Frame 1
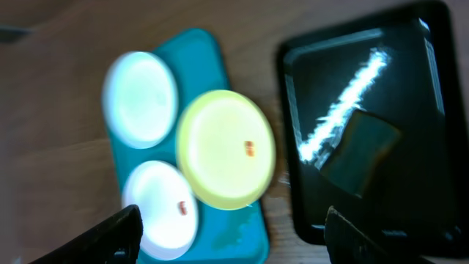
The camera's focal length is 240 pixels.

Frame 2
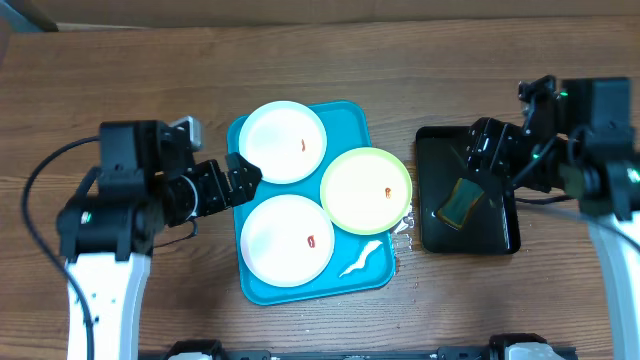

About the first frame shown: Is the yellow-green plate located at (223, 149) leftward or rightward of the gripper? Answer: Pretty sure it's left.
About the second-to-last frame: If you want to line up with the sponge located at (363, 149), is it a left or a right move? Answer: Easy: right.
